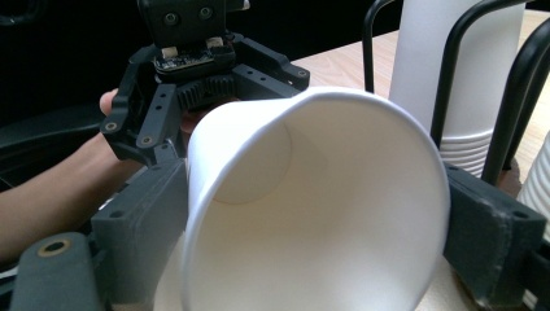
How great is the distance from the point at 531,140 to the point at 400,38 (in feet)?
0.520

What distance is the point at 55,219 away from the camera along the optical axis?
248 mm

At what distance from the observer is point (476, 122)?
16.3 centimetres

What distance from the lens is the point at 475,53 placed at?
0.144 metres

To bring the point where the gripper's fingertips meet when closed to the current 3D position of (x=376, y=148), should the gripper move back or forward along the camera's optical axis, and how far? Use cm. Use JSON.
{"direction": "back", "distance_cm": 3.2}

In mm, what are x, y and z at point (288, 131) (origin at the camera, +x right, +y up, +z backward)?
(6, 10, -115)

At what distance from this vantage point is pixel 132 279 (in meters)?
0.060

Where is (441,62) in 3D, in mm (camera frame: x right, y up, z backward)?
(83, 46, -139)

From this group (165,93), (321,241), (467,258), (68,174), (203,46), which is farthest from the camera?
(68,174)

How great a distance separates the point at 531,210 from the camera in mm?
61

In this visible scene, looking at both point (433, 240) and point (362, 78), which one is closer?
point (433, 240)

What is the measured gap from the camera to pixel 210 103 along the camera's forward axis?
18.0cm

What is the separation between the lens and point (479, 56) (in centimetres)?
14.5

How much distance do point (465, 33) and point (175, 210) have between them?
0.157 meters

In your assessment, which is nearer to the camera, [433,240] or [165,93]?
[433,240]

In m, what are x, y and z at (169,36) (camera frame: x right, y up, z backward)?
(-0.061, 0.069, -0.163)

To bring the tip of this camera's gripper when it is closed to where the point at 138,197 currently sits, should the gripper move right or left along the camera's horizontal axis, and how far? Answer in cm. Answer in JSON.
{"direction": "left", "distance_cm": 4.0}

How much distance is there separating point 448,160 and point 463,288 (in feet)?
0.244

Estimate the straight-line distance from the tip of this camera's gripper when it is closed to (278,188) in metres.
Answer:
0.017

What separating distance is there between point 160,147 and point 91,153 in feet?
0.559

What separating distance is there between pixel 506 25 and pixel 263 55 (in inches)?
4.97

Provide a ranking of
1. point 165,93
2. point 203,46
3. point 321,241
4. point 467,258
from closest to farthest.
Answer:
point 467,258
point 321,241
point 165,93
point 203,46

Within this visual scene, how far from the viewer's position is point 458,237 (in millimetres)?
74

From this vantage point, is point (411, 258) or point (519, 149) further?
point (519, 149)

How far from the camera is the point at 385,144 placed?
0.076 metres

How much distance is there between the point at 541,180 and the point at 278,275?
0.111 meters

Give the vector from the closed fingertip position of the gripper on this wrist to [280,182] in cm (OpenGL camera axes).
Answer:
(-0.6, -0.5, -1.3)
